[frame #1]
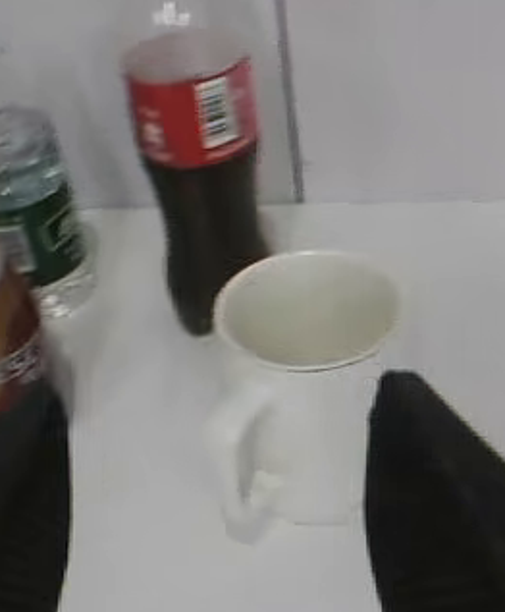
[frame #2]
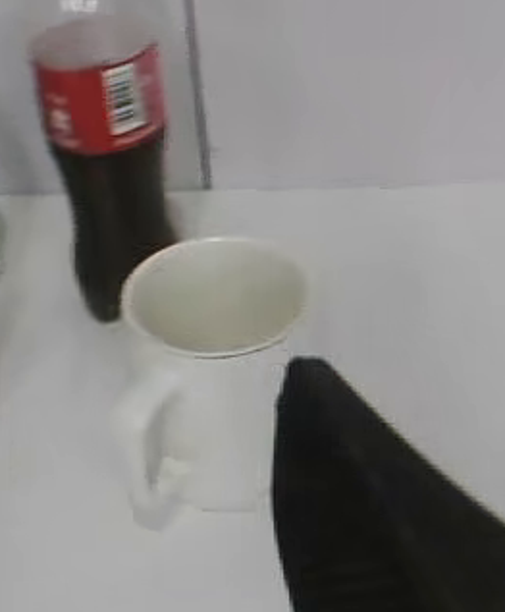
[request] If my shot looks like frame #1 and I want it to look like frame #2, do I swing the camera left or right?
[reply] right
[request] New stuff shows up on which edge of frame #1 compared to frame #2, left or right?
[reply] left
